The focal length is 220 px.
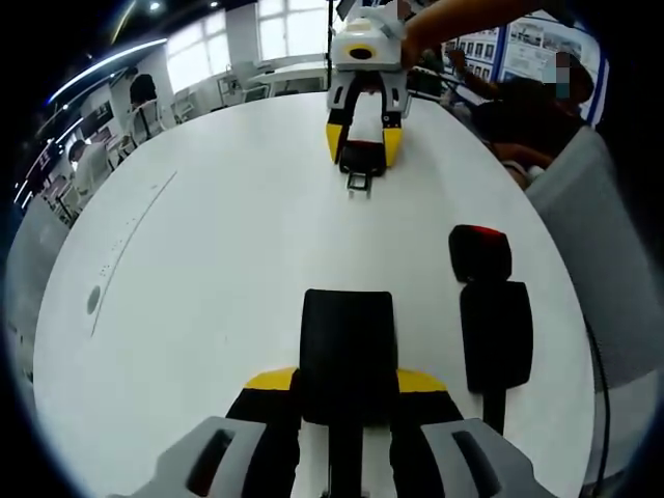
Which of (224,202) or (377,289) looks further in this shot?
(224,202)

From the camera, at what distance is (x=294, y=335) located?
14.0cm

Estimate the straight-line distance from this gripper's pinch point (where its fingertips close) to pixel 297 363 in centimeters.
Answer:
3.6

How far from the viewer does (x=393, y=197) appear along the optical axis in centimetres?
21.4

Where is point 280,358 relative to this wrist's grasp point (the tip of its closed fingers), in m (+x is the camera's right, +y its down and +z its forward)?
(-0.044, 0.004, 0.016)

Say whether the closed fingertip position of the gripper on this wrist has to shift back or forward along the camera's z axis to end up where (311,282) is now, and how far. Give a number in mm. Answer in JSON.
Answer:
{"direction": "forward", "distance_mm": 47}

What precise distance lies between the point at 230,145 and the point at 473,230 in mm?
386

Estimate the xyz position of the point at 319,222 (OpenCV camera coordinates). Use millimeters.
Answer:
(-21, -38, 196)

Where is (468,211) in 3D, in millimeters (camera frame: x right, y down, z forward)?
(137, -57, 205)

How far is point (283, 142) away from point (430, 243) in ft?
0.87

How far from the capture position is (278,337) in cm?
13.9

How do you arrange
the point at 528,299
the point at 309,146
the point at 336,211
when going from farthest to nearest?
the point at 309,146
the point at 336,211
the point at 528,299

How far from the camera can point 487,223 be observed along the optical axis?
0.643ft

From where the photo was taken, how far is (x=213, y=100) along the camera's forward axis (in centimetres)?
218.7

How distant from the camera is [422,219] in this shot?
197mm

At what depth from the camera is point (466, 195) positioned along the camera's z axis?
220mm

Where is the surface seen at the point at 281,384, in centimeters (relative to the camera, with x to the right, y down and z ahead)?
(-2.7, 5.4, 8.5)

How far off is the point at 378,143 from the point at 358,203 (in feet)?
0.28

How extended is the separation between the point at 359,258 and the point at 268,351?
3.84 inches

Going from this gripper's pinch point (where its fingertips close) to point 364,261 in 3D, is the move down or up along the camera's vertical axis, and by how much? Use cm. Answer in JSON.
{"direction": "up", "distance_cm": 6.0}

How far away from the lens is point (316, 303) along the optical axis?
4.40 inches

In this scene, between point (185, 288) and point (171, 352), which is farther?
point (185, 288)

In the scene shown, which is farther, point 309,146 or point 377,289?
point 309,146

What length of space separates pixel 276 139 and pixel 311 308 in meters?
0.31

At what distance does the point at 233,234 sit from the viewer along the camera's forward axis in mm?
191

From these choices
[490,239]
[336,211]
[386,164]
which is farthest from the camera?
[386,164]

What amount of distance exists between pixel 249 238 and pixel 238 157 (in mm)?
183
